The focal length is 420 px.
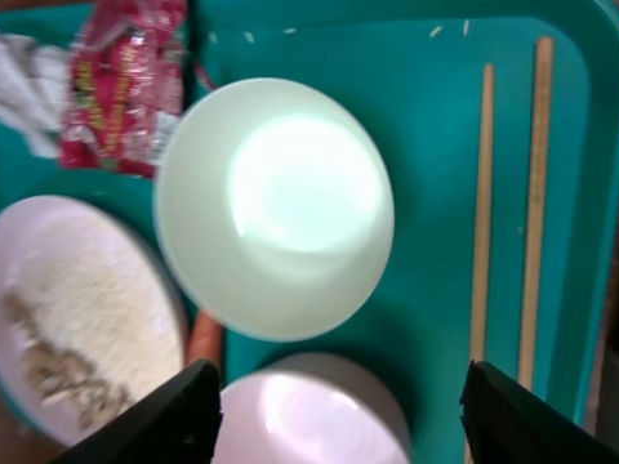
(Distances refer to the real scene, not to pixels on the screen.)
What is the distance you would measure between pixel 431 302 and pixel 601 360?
8.4 centimetres

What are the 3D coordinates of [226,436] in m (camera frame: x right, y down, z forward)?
(-0.045, 0.112, 0.233)

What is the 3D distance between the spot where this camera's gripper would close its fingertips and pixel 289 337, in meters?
0.105

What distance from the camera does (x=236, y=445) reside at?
0.235m

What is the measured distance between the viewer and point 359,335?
0.238 meters

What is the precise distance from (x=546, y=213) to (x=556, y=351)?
0.226 feet

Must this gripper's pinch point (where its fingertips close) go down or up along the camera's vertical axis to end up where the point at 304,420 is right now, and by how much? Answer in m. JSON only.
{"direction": "down", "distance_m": 0.066}

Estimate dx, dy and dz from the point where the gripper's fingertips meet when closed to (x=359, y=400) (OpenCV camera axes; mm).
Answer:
(16, 41, 93)

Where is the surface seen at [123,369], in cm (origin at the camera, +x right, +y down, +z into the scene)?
(-13.0, 9.7, 30.4)

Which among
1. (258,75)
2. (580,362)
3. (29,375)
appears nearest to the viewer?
(580,362)

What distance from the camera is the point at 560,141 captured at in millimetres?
180

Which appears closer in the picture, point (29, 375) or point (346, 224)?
point (346, 224)

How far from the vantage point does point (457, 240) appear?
0.679ft

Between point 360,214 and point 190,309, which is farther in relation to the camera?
point 190,309

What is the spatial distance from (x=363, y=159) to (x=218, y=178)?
77 mm

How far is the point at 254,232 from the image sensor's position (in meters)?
0.240

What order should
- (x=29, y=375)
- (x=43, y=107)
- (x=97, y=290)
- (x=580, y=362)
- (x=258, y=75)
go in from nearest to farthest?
(x=580, y=362)
(x=258, y=75)
(x=43, y=107)
(x=97, y=290)
(x=29, y=375)

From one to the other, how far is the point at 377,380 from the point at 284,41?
19.0 centimetres

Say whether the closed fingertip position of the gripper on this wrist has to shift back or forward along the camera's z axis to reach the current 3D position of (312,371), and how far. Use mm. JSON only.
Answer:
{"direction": "forward", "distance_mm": 117}

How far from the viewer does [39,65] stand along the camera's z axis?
251 mm

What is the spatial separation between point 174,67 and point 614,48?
0.689 ft

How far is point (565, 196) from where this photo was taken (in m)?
0.184

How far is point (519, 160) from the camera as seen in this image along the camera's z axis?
190 mm

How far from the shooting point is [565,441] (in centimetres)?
5.7

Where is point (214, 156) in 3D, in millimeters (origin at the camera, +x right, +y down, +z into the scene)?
(-47, -38, 215)

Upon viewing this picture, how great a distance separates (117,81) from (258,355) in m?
0.180

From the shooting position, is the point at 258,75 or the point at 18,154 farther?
the point at 18,154
